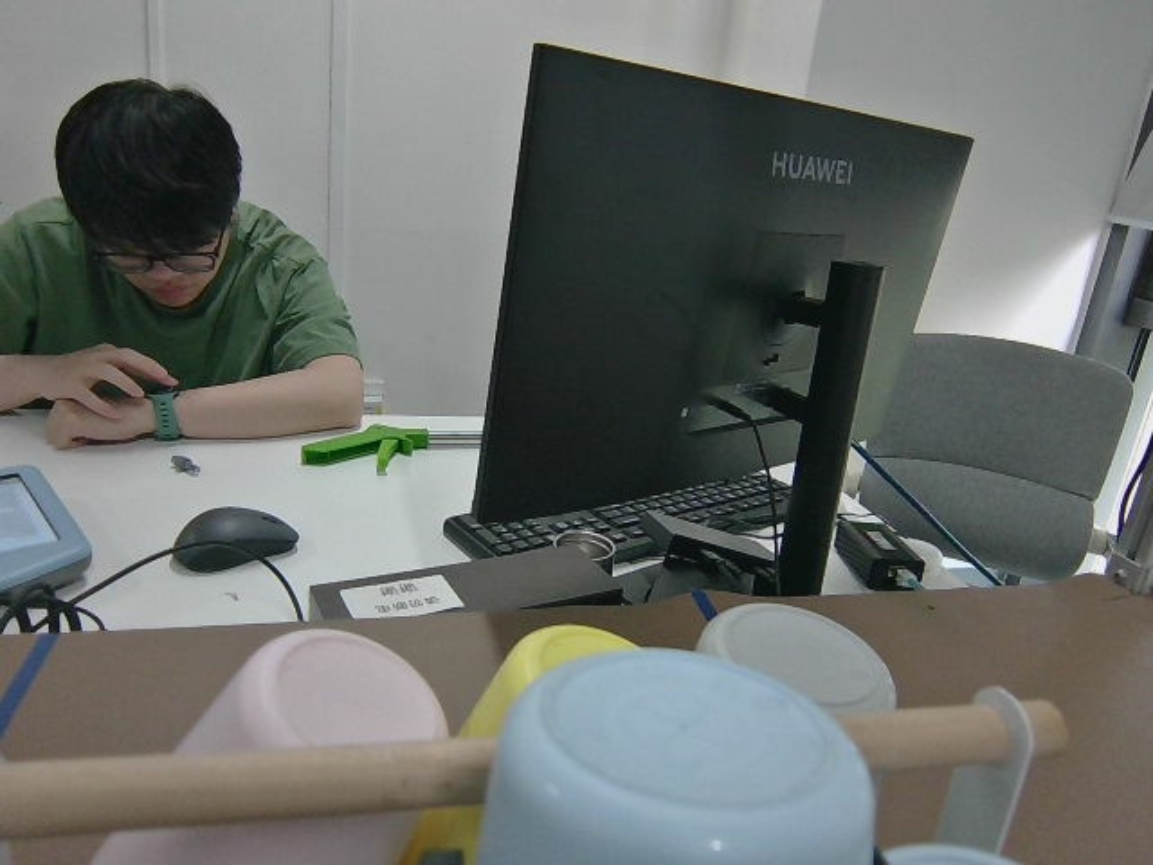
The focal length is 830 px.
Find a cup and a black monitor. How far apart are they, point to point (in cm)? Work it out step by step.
Cup: at (595, 545), depth ≈ 77.2 cm
Black monitor: at (687, 202), depth ≈ 58.2 cm
Gap across the image ≈ 27.2 cm
Depth gap = 77.2 - 58.2 = 19.0 cm
Straight-line distance = √(gap across the image² + depth gap²) = √(27.2² + 19.0²) = 33.2 cm
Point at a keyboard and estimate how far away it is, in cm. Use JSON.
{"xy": [734, 505], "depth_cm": 97.1}
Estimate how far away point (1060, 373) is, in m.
1.52
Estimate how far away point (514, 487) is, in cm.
59.3
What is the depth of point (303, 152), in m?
2.15
